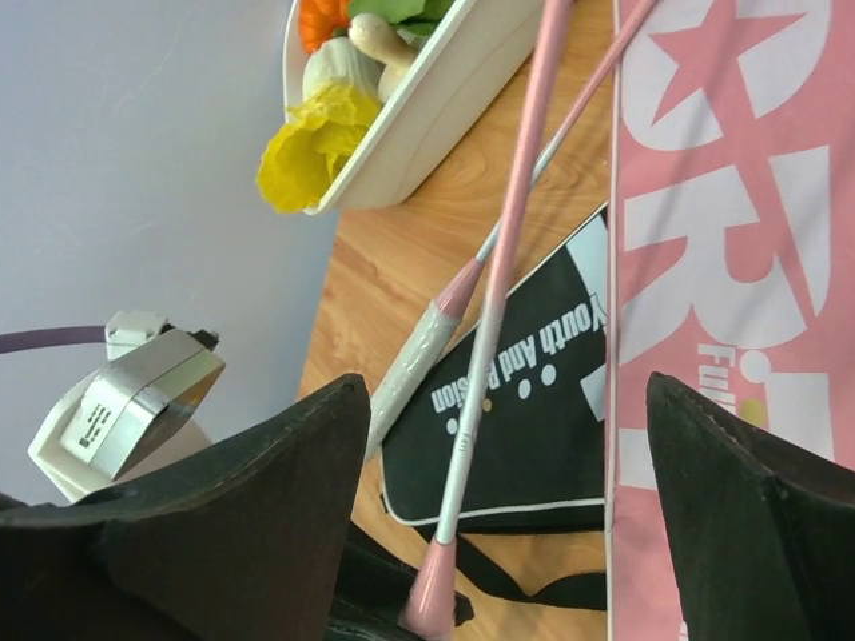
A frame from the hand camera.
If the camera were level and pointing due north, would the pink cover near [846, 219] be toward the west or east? East.
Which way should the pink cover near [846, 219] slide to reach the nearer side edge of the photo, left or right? Right.
